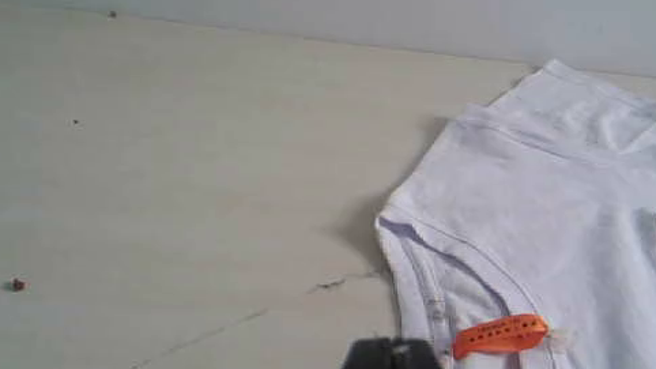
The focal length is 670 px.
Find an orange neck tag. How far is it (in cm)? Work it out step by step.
Pixel: (513, 334)
Opposite edges: (453, 342), (548, 329)
Size in the image = √((548 − 453)² + (342 − 329)²) = 96 px
Actual size ≈ 4.9 cm
Distance = focal length × actual size / size in the image = 670 × 4.9 / 96 = 34.2 cm
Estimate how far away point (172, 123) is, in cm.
50.0
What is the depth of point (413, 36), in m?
0.658
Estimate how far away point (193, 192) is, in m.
0.436
